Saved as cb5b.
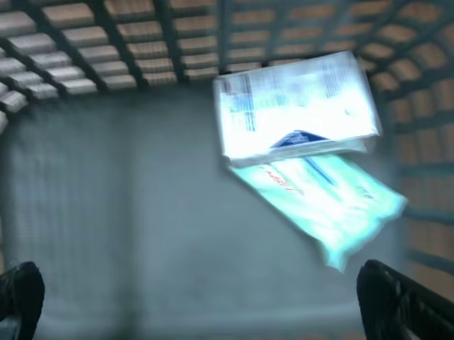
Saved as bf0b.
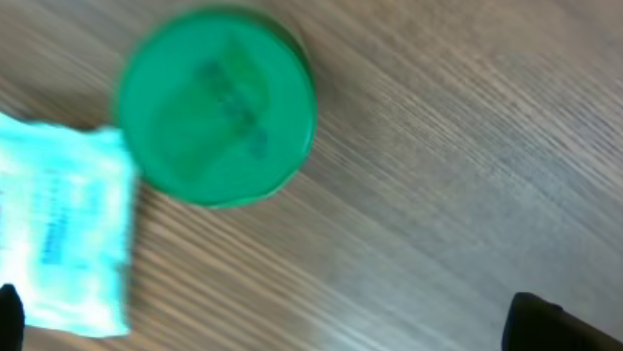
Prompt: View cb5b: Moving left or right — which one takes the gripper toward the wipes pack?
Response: Right

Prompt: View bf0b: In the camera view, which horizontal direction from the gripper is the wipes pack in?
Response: Left

